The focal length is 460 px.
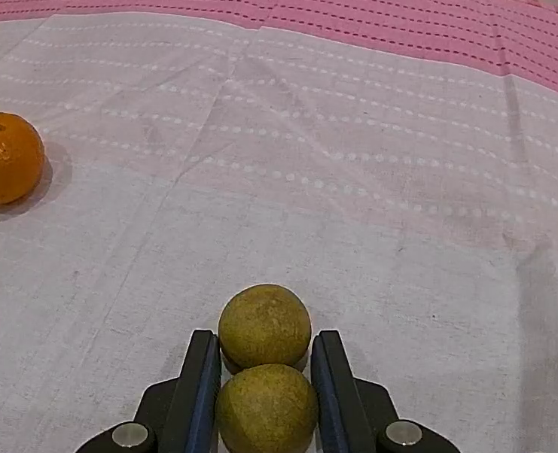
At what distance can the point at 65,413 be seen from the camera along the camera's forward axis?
0.377 feet

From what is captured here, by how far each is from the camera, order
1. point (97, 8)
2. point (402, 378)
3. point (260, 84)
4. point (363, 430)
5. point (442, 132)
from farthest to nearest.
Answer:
point (97, 8), point (260, 84), point (442, 132), point (402, 378), point (363, 430)

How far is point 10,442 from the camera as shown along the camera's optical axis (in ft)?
0.351

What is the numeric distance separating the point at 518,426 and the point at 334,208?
0.098 m

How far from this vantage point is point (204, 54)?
0.779ft

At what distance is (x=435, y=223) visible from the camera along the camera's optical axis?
0.540 feet

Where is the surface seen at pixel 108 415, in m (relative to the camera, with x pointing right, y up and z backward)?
(-0.047, -0.053, -0.116)

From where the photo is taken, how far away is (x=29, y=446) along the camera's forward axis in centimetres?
10.7

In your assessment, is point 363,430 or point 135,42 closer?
point 363,430

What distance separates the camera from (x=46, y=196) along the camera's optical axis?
6.66 inches

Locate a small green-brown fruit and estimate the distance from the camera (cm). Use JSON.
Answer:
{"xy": [266, 418], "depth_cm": 9.9}

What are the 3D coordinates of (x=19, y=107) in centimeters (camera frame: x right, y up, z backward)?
(-13.4, 6.2, -20.9)

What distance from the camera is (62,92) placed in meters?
0.217

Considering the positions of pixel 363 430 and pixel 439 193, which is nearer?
pixel 363 430

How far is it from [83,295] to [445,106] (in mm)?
181

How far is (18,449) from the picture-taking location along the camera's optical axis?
0.106 meters

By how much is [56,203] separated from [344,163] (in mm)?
115

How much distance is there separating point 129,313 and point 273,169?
7.9 centimetres
